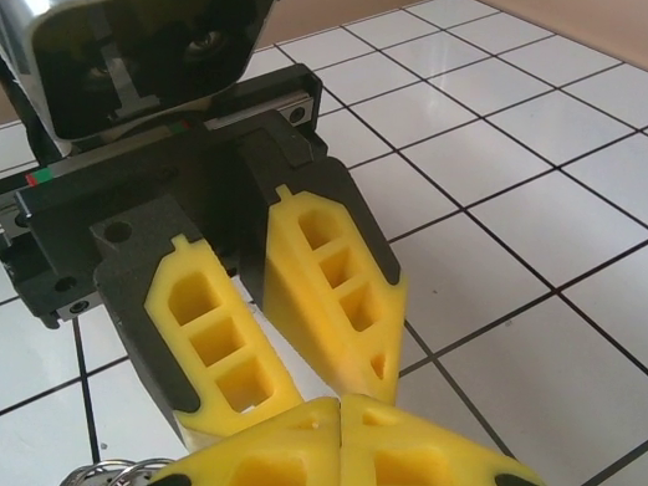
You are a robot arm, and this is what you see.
the surface at (442,399) depth = 11 inches
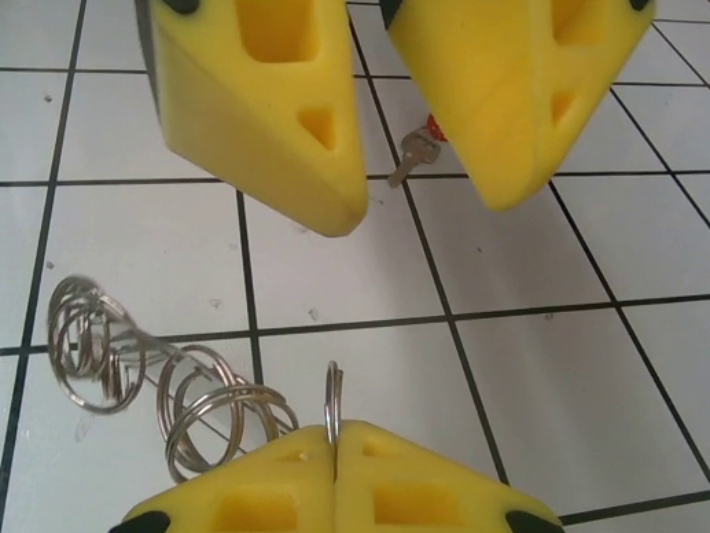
the surface at (688,291) depth = 13 inches
